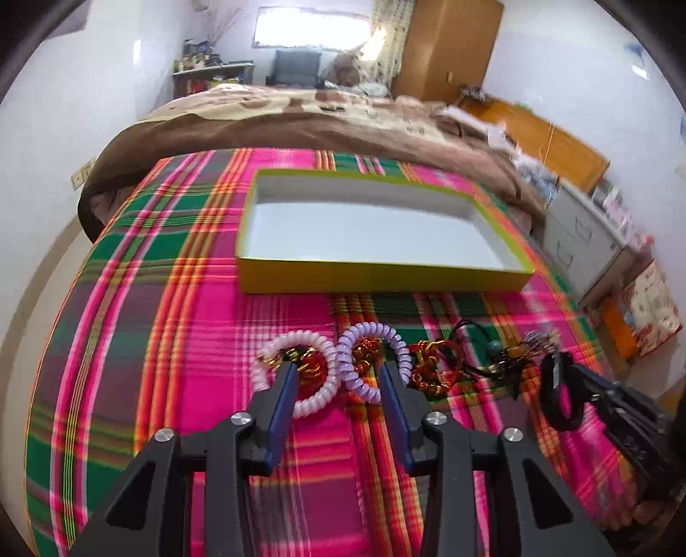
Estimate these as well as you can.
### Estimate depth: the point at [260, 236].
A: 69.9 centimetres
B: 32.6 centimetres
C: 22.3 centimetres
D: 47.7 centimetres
C

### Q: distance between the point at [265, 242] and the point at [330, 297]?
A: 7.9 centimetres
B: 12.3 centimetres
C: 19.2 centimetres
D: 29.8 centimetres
A

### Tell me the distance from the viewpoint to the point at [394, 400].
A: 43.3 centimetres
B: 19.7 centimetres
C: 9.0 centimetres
C

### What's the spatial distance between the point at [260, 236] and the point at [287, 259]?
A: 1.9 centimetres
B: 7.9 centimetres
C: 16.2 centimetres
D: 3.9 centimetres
B

